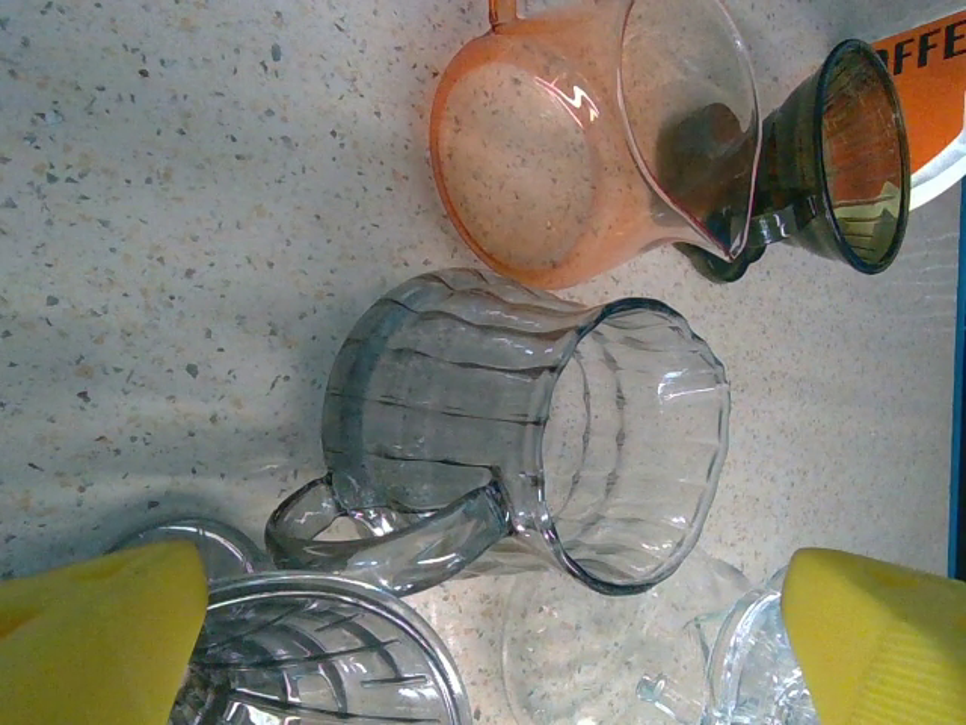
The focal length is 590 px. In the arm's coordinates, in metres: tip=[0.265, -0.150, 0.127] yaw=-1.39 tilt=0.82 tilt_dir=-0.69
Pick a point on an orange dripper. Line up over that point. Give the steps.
Orange dripper: pixel (551, 166)
Going straight down, the gripper lands at: (374, 527)
Offset right in the picture ≈ 0.125 m
Offset up in the picture ≈ 0.124 m
Picture right, in the arm's axes = (cos(yaw), sin(yaw)) = (cos(-1.39), sin(-1.39)) = (0.180, -0.984)
Picture up, in the arm's axes = (-sin(yaw), cos(yaw)) = (0.984, 0.180)
Move = offset right × picture right + offset up × picture up = 0.125 × (0.180, -0.984) + 0.124 × (0.984, 0.180) = (0.145, -0.101) m
Goal = tip + move = (0.265, -0.150) + (0.145, -0.101) = (0.410, -0.251) m
Distance to move = √(0.145² + (-0.101)²) = 0.177 m
Lined up to begin with (within 0.02 m)? 0.177 ≥ 0.02, so no
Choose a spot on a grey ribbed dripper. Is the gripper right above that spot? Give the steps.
Grey ribbed dripper: pixel (513, 438)
Going straight down, the gripper lands at: (374, 527)
Offset right in the picture ≈ 0.032 m
Offset up in the picture ≈ 0.018 m
Picture right, in the arm's axes = (cos(yaw), sin(yaw)) = (cos(-1.39), sin(-1.39)) = (0.180, -0.984)
Picture up, in the arm's axes = (-sin(yaw), cos(yaw)) = (0.984, 0.180)
Move = offset right × picture right + offset up × picture up = 0.032 × (0.180, -0.984) + 0.018 × (0.984, 0.180) = (0.023, -0.028) m
Goal = tip + move = (0.265, -0.150) + (0.023, -0.028) = (0.288, -0.178) m
Distance to move = √(0.023² + (-0.028)²) = 0.036 m
Lined up (within 0.02 m)? 0.036 ≥ 0.02, so no
